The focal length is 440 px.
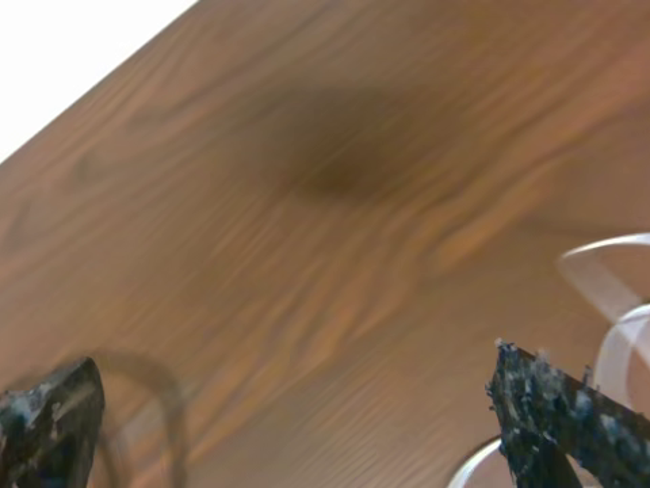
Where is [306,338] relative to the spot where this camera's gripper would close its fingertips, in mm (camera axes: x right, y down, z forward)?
(-5, 33, 223)

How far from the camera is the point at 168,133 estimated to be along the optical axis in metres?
0.391

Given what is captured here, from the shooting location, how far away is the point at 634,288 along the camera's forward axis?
0.290 metres

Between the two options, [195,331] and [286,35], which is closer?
[195,331]

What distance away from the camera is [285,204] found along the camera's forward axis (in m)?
0.350

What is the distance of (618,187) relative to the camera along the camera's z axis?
307 millimetres

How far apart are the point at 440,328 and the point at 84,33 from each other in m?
0.391

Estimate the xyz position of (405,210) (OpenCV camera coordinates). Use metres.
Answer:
(0.058, -0.024, 0.330)

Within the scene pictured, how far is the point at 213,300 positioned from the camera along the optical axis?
33.8 cm

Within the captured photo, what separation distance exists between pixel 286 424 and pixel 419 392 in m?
0.093

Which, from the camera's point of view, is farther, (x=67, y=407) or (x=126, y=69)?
(x=126, y=69)

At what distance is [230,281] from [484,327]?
0.605ft

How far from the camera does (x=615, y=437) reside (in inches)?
2.74

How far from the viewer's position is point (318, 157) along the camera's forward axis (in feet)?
1.165

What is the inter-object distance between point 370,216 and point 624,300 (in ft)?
0.552

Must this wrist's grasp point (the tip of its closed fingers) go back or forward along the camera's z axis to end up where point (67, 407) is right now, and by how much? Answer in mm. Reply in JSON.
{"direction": "back", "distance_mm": 18}

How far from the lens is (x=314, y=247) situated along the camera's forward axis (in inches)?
13.19

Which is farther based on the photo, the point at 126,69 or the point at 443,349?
the point at 126,69

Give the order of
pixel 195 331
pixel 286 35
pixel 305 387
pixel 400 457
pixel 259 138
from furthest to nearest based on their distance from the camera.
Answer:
pixel 286 35, pixel 259 138, pixel 195 331, pixel 305 387, pixel 400 457

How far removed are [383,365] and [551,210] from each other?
0.508ft

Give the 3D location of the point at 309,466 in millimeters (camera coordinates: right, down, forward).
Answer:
(-11, 149, 294)

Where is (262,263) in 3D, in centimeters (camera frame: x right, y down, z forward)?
(-5.0, 1.5, 34.0)

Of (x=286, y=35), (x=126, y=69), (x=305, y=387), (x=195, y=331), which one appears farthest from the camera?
(x=126, y=69)

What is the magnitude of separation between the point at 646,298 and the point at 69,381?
0.322 meters

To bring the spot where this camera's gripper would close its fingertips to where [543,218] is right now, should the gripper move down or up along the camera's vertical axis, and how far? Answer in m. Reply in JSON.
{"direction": "up", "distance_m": 0.051}

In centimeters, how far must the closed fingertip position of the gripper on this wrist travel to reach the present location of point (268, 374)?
23.1

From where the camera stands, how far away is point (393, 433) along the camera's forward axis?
11.46 inches
